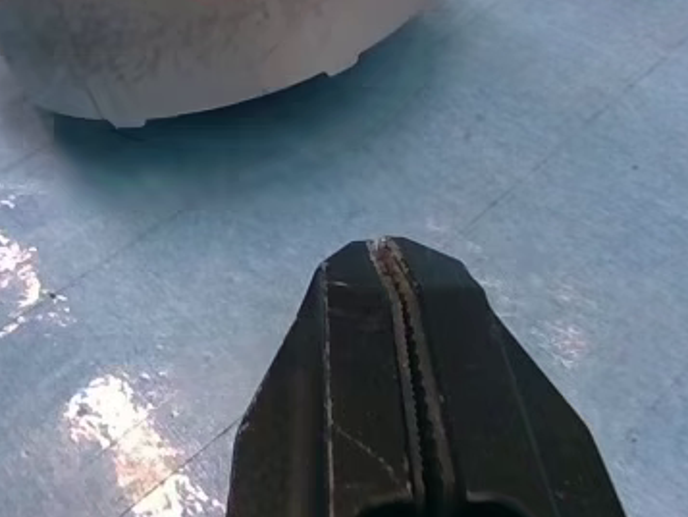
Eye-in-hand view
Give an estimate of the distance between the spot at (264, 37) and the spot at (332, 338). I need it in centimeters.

approx. 7.0 cm

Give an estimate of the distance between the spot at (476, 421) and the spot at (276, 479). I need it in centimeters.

approx. 1.8 cm

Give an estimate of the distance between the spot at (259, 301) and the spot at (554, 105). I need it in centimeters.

approx. 7.1 cm

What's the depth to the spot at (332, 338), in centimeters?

approx. 7.4 cm

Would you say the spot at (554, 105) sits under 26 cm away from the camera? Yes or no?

yes

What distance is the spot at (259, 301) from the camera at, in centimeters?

approx. 12.5 cm

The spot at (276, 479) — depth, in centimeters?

approx. 6.3 cm

